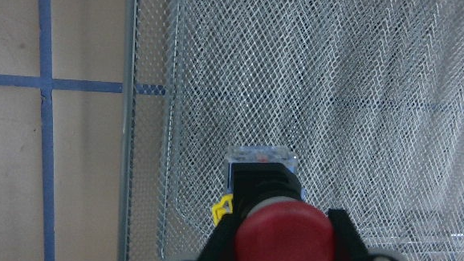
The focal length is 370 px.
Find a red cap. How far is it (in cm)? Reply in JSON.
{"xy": [282, 242], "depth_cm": 13.4}
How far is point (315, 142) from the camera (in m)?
0.37
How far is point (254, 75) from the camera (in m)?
0.35
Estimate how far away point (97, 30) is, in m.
0.34
